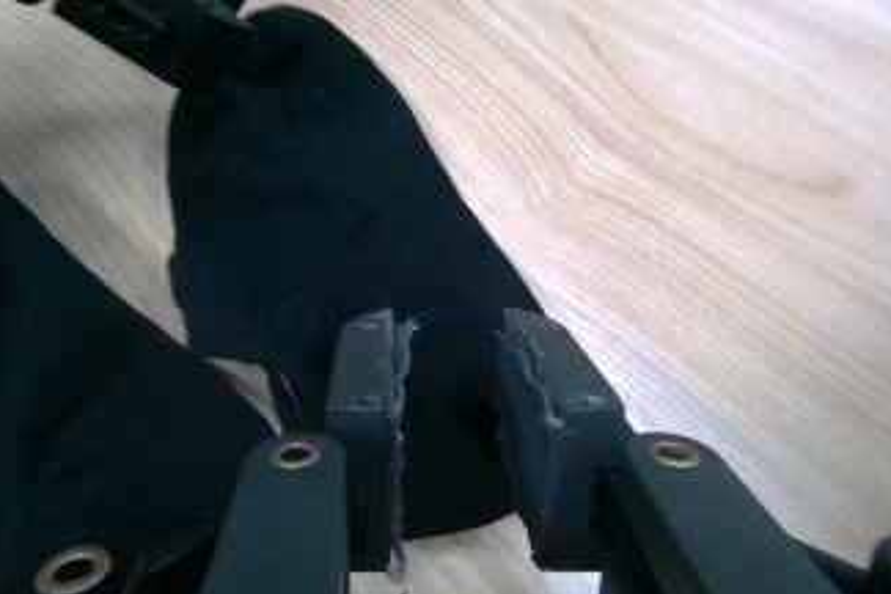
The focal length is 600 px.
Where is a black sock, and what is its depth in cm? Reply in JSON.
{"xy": [331, 232], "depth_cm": 16.8}
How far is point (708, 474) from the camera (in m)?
0.07
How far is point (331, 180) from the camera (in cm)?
17.4
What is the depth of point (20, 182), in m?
0.20
